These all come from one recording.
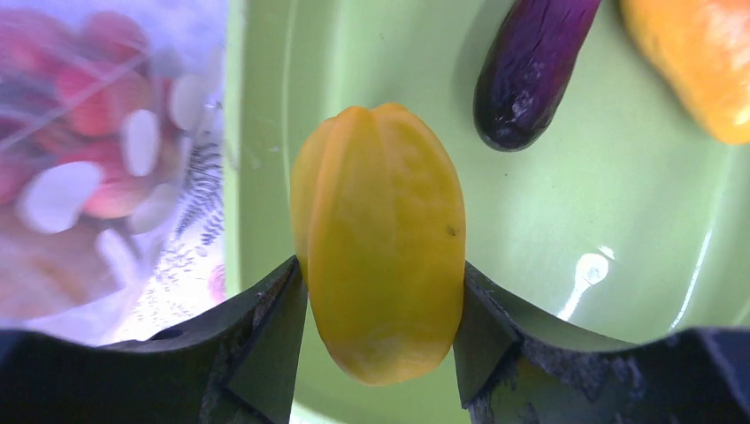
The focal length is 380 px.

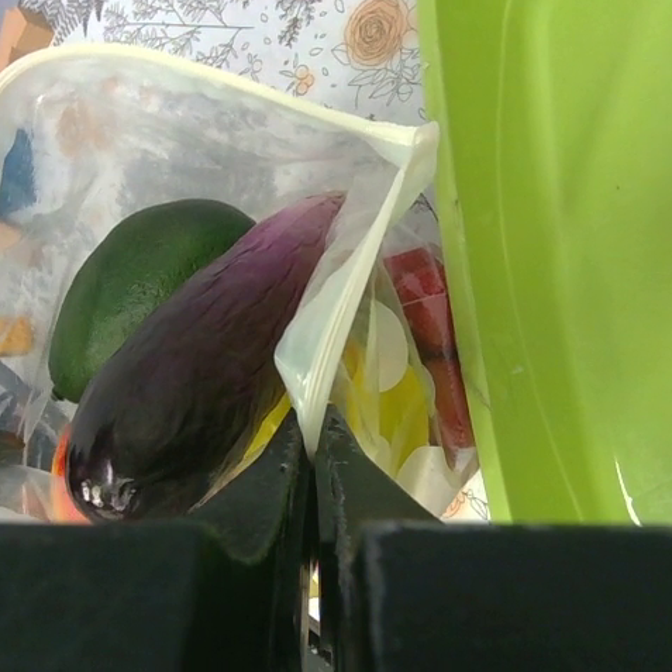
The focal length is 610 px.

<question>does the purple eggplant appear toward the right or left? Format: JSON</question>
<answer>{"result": "left"}</answer>
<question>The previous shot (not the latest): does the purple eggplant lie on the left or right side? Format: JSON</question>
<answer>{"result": "right"}</answer>
